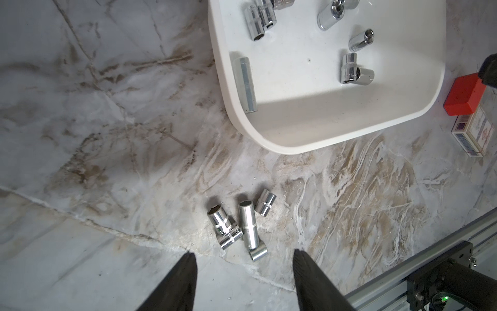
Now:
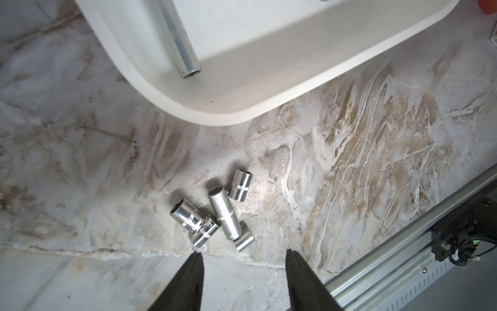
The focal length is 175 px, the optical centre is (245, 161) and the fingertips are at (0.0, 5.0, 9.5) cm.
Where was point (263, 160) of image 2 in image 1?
[284, 187]
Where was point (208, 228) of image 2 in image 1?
[234, 234]
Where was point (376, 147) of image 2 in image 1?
[368, 195]
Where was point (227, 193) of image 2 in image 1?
[254, 207]
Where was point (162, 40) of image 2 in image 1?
[236, 87]
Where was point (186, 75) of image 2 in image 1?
[247, 112]
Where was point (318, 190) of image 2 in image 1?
[321, 222]
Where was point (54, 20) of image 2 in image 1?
[167, 58]
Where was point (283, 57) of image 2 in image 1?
[310, 114]
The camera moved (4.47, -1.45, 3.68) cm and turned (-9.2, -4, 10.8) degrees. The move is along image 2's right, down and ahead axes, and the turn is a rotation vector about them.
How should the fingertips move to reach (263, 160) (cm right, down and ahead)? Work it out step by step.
Match in image 1: (284, 187)
Lens distortion: small
Without the rotation = (284, 187) rotated by (9.2, 4, -10.8) degrees = (298, 150)
Disparity in x = 298 - 263 = 35 px
Pixels from centre = 298 - 245 = 53 px
Depth = (focal length * move right - pixels from centre * move ahead) / disparity = (175 * 4.47 - 53 * 3.68) / 35 = (782.25 - 195.04) / 35 = 587.21 / 35 = 16.8 cm
Right of the camera = (x - centre x) * depth / focal length = (263 - 245) * 16.8 / 175 = 1.7 cm
Down from the camera = (y - centre y) * depth / focal length = (160 - 161) * 16.8 / 175 = -0.1 cm
From the fingertips = (right, down, depth) - fingertips = (1.7, -0.1, 16.8) - (0.0, 5.0, 9.5) = (1.7, -5.1, 7.3) cm
Would closing now pinch that exact spot? no
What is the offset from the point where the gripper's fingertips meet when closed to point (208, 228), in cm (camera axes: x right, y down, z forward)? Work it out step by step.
Match in image 1: (234, 234)
Lens distortion: small
Without the rotation = (234, 234) rotated by (9.2, 4, -10.8) degrees = (257, 203)
Disparity in x = 257 - 208 = 49 px
Pixels from centre = 257 - 245 = 12 px
Depth = (focal length * move right - pixels from centre * move ahead) / disparity = (175 * 4.47 - 12 * 3.68) / 49 = (782.25 - 44.16) / 49 = 738.09 / 49 = 15.1 cm
Right of the camera: about -3.2 cm
Down from the camera: about 5.4 cm
From the fingertips = (right, down, depth) - fingertips = (-3.2, 5.4, 15.1) - (0.0, 5.0, 9.5) = (-3.2, 0.4, 5.6) cm
Would closing now pinch that exact spot? no
